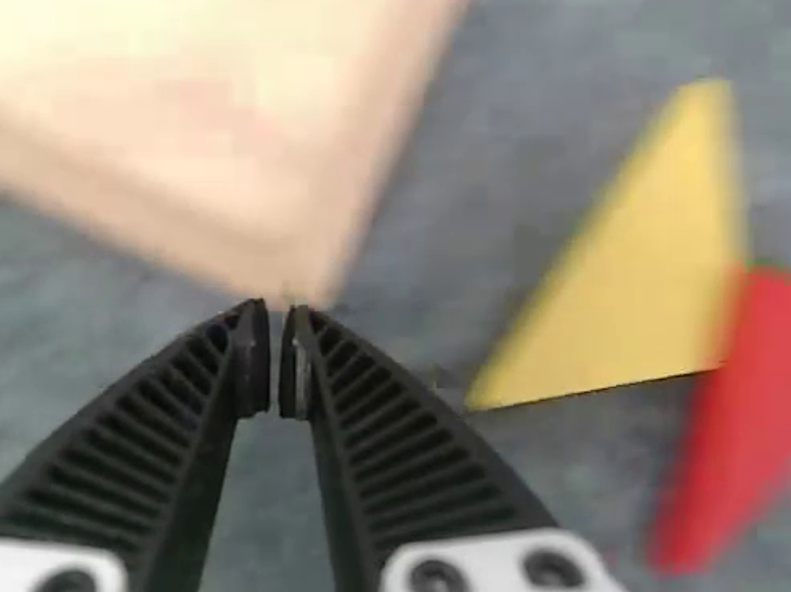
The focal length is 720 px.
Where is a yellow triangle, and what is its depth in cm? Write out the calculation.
Location: (626, 312)
Opposite edges: (580, 233), (716, 327)
Apparent size = √((716 - 580)² + (327 - 233)²) = 165 px
Real size ≈ 4.1 cm
Depth = focal length · real size / apparent size = 720 · 4.1 / 165 = 17.9 cm
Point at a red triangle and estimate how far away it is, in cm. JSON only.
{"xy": [754, 425], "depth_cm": 16.7}
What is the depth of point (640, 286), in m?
0.169
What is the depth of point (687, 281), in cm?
17.2
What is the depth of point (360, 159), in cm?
15.6
